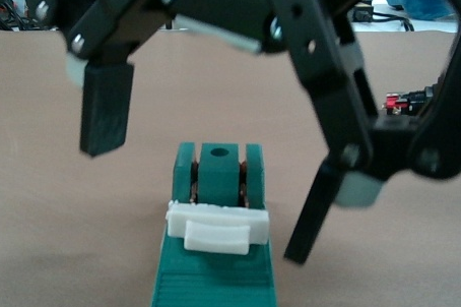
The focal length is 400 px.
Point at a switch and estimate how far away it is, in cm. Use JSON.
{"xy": [215, 290], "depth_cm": 13.9}
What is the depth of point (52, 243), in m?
0.21
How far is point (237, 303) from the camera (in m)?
0.14
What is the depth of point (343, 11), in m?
0.12
